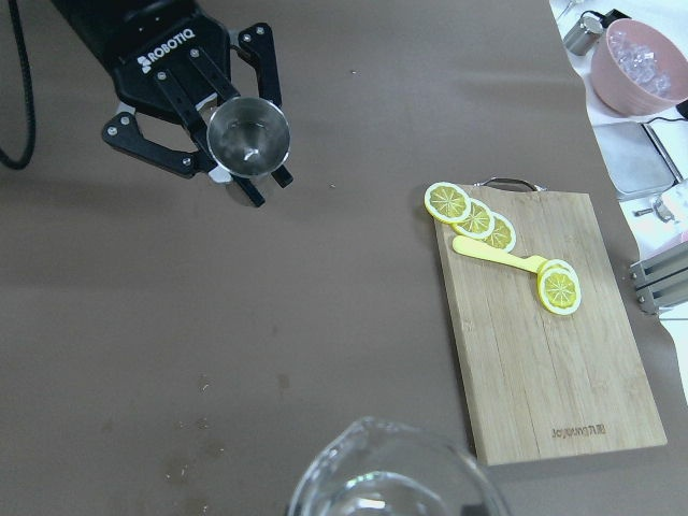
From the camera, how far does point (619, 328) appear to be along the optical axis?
0.61 m

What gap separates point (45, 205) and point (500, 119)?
0.59 meters

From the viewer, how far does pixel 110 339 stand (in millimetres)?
459

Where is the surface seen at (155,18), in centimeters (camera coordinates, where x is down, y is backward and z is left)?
(-14.2, -29.7, 11.4)

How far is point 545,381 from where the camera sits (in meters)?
0.55

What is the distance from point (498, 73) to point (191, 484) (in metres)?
0.69

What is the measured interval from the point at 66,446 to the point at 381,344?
304 mm

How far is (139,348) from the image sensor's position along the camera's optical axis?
0.46 metres

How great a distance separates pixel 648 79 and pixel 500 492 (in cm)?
83.6

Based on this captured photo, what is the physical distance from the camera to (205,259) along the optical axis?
51.6cm

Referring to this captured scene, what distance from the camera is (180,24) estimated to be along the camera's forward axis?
0.31 m

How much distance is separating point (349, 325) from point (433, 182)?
231mm

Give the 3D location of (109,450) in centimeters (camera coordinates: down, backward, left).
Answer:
(16.6, -42.4, 20.2)

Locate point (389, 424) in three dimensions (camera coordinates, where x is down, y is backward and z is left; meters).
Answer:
(0.169, -0.500, -0.045)

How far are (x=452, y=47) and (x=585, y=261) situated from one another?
14.81 inches

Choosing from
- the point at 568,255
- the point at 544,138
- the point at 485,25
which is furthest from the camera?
the point at 485,25

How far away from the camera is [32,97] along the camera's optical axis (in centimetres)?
53.3

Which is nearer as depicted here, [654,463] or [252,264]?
[252,264]

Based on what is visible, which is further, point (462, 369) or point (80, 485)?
point (462, 369)

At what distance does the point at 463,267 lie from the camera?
582 mm

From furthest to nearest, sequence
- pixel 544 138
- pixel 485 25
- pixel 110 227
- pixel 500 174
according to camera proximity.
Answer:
pixel 485 25, pixel 544 138, pixel 500 174, pixel 110 227

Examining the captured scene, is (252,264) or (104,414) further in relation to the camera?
(252,264)

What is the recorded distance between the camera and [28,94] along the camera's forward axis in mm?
533
